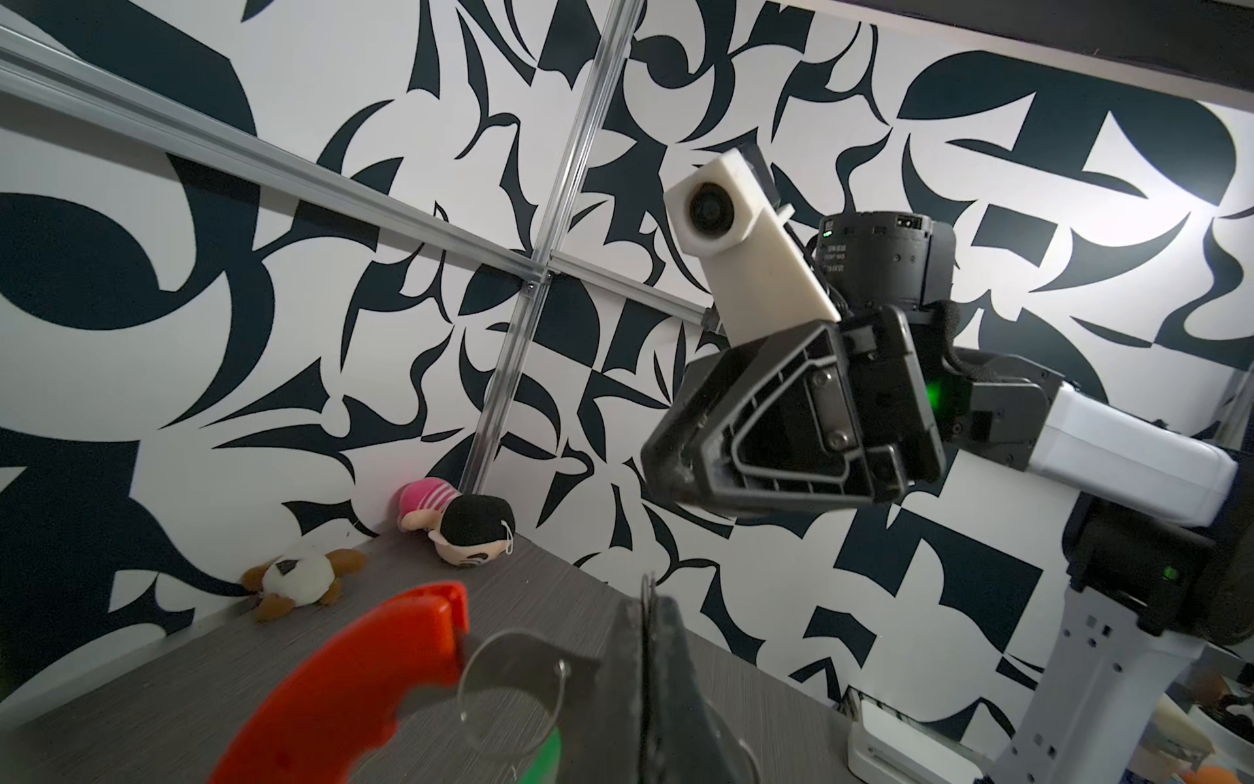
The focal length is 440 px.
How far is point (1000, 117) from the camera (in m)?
0.642
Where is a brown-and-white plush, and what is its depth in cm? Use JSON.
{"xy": [298, 581], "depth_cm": 46.7}
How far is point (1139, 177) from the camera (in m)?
0.607
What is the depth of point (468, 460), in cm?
82.4
